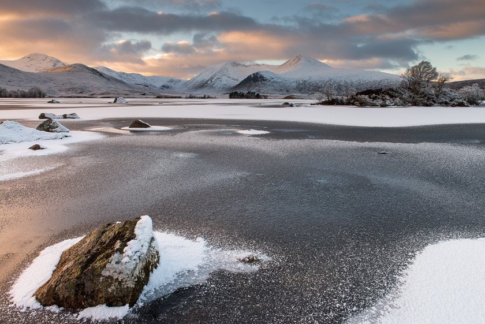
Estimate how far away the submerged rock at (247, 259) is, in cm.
305.7
